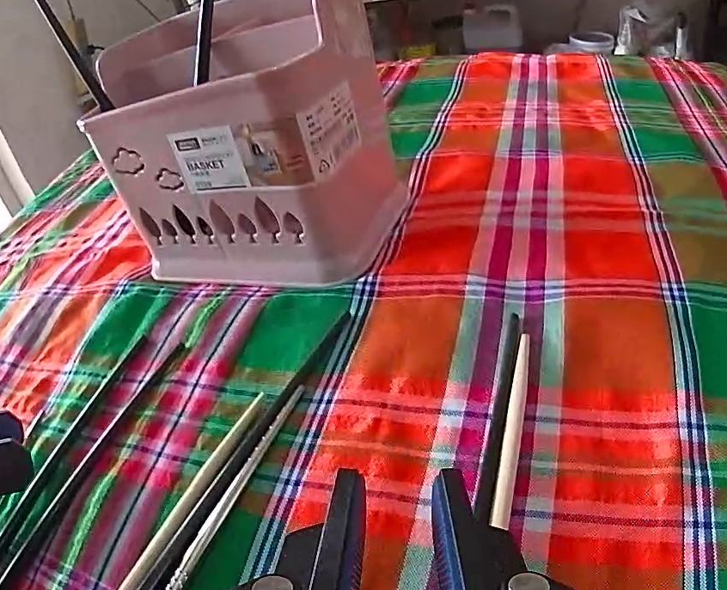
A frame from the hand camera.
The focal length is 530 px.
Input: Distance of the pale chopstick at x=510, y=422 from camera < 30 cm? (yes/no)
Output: Yes
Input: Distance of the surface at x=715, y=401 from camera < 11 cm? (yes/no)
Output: No
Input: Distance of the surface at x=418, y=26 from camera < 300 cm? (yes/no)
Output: Yes
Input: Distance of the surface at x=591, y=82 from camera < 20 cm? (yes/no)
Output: No
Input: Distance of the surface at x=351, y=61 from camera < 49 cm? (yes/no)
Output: Yes
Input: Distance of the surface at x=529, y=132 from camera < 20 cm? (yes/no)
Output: No
